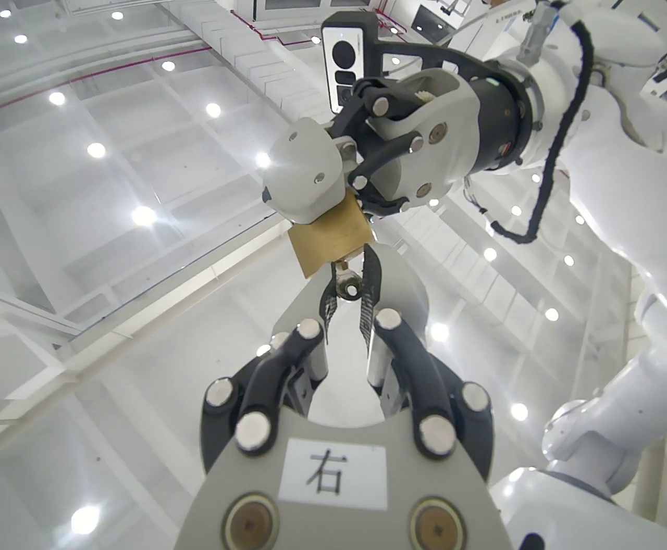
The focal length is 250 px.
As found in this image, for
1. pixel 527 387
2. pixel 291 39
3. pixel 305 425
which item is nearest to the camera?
pixel 305 425

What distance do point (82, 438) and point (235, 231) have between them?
8.067ft

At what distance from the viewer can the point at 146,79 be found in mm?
3473

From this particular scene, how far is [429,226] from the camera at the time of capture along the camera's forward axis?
3.84 meters

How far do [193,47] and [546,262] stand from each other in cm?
700.7

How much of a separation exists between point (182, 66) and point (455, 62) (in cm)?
549.3

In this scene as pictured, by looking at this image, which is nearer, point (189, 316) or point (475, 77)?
point (475, 77)

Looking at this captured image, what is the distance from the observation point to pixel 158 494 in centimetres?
204.4

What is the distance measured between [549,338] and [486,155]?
4.88 m

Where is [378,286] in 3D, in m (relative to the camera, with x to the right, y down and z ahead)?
(0.017, 0.010, 0.106)

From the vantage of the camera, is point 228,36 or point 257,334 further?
point 228,36

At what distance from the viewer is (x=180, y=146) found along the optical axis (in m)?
3.27

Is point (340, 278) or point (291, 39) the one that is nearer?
point (340, 278)

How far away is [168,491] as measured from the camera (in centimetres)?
209.6

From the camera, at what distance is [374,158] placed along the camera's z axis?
124 mm

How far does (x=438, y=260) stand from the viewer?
11.948 ft

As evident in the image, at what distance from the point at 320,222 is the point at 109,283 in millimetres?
3294

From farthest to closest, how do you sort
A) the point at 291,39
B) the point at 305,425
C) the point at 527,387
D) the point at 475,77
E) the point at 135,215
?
the point at 291,39 → the point at 527,387 → the point at 135,215 → the point at 475,77 → the point at 305,425

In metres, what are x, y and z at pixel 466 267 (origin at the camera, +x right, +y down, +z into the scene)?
(1.899, 0.070, 3.708)

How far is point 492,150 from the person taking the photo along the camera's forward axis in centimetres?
15.7

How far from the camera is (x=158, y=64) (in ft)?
11.89

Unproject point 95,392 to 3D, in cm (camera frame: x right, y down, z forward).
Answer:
(-235.9, 125.2, 218.0)

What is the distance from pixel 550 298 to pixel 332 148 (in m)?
5.16
